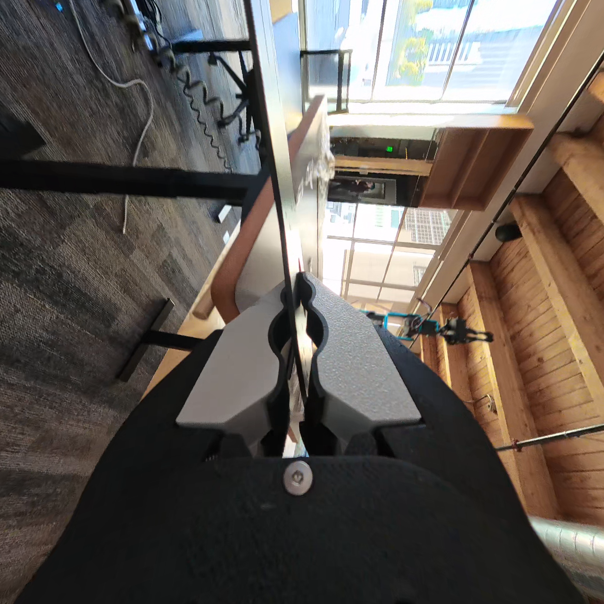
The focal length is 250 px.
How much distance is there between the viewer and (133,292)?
1.45 metres

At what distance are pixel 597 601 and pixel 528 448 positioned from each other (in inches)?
41.96

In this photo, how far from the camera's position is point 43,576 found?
4.2 centimetres

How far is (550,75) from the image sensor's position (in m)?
2.40

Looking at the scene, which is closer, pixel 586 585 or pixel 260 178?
pixel 260 178

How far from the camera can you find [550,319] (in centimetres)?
281.6

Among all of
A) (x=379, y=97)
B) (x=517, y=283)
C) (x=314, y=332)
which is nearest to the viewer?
(x=314, y=332)

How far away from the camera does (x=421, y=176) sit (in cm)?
312.5

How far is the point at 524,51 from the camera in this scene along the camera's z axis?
251.6 cm

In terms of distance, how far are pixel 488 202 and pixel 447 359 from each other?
2724 mm

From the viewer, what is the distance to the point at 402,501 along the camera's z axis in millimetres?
47

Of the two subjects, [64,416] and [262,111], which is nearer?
[262,111]

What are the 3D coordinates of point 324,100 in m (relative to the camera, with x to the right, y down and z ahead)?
(0.064, -0.564, 0.708)

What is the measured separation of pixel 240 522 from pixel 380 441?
1.36 inches

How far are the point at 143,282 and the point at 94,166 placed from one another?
974mm

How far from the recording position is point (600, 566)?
1370 mm

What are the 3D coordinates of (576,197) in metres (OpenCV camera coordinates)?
(2.929, -1.118, 2.707)

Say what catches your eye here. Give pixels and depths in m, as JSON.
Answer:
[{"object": "plate", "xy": [271, 114], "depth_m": 0.094}]
